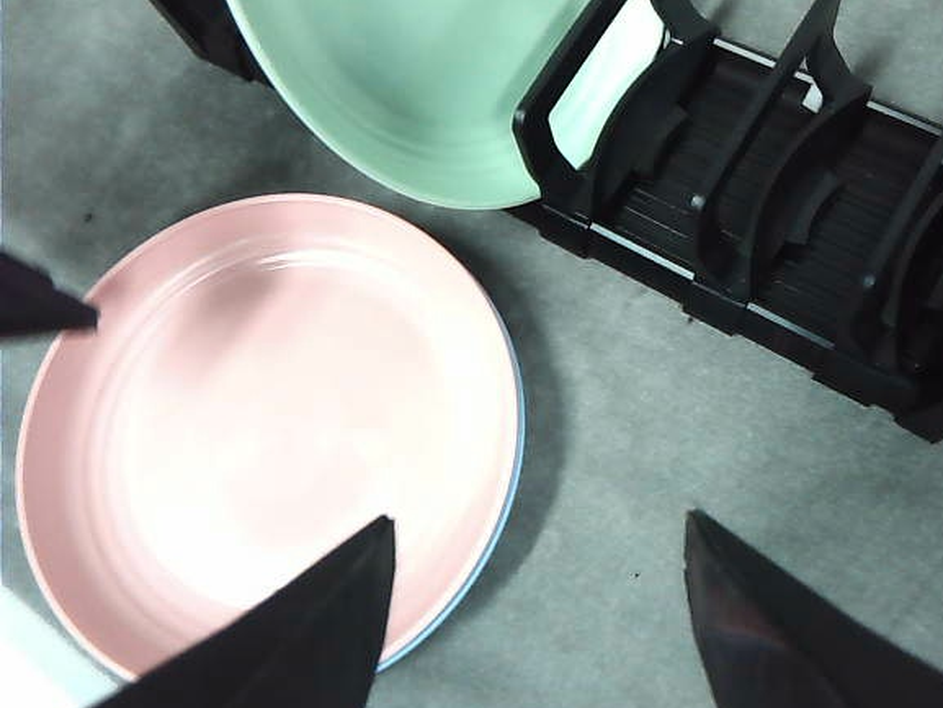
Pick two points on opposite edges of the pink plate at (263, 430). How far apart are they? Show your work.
Actual span ~ 20.3 cm
Opposite edges: (20, 444), (521, 425)
Span in pixels = sqrt((521 - 20)**2 + (444 - 425)**2) = 501 px
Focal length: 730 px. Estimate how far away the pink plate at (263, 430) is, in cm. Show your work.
Distance = focal length * actual span / span in pixels = 730 * 20.3 / 501 = 29.6 cm
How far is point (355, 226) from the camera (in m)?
0.319
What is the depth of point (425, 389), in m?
0.311
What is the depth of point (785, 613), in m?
0.086
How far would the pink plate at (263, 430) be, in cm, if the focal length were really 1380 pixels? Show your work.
Distance = focal length * actual span / span in pixels = 1380 * 20.3 / 501 = 55.9 cm
